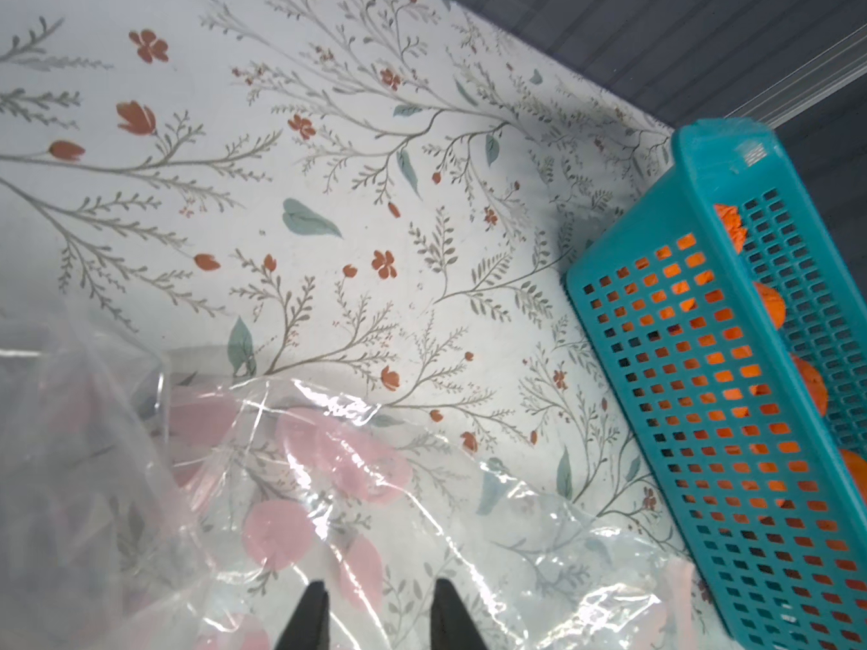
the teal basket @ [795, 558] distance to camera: 244 millimetres.
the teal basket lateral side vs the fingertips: Right.
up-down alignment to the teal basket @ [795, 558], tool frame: Down by 118 millimetres.
